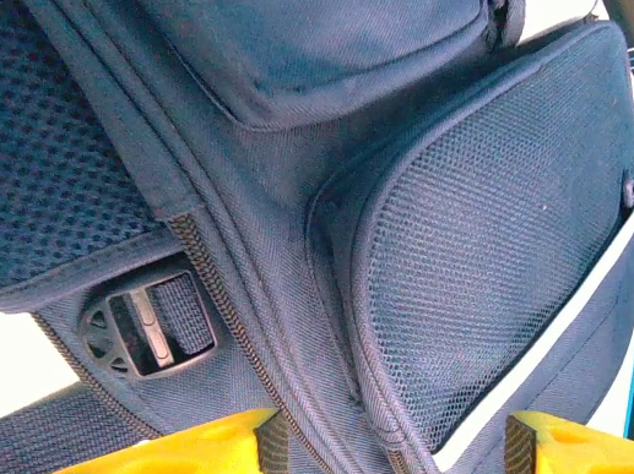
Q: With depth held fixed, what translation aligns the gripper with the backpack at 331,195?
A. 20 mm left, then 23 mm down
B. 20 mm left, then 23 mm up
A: B. 20 mm left, then 23 mm up
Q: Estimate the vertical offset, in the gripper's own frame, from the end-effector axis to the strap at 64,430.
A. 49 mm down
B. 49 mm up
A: A. 49 mm down
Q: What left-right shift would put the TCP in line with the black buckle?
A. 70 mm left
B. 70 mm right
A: A. 70 mm left
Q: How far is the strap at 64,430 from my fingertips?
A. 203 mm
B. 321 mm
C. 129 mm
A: C. 129 mm
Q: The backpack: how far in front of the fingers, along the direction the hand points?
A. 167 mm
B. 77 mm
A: B. 77 mm
